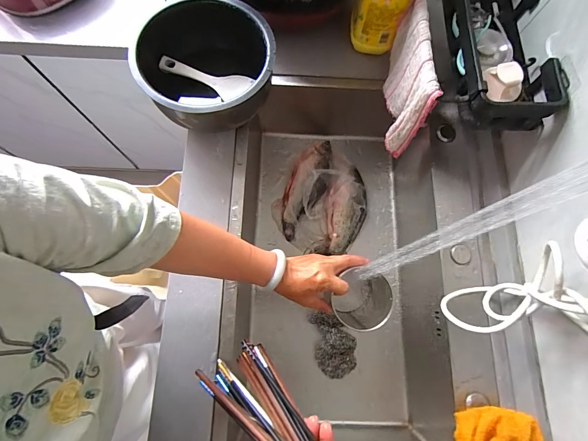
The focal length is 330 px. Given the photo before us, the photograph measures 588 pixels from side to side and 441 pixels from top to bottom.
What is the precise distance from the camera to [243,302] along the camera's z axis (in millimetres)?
718

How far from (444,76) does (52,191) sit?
0.723m

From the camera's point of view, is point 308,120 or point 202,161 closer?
point 202,161

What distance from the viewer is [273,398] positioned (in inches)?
16.77

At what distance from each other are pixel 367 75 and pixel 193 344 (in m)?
0.607

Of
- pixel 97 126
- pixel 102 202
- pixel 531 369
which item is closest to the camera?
pixel 102 202

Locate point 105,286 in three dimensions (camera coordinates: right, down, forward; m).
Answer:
(-0.379, 0.132, 0.652)

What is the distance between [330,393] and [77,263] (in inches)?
23.00

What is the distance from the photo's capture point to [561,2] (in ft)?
1.579

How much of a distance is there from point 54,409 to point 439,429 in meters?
0.695

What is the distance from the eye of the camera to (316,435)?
38.0 cm

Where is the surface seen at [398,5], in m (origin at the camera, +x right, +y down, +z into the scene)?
(0.180, -0.373, 0.555)

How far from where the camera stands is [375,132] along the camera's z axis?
2.689 ft

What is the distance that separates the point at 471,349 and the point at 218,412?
469mm

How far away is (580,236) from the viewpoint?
12.96 inches

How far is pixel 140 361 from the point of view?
656 millimetres

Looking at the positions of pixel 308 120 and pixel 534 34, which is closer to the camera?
pixel 534 34

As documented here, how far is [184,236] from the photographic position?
400mm

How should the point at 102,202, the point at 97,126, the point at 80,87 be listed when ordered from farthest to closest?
the point at 97,126
the point at 80,87
the point at 102,202

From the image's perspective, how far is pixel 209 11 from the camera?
56.5cm

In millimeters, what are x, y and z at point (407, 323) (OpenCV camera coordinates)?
(247, 224, 721)

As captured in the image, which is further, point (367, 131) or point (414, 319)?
point (367, 131)

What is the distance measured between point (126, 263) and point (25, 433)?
0.158 metres
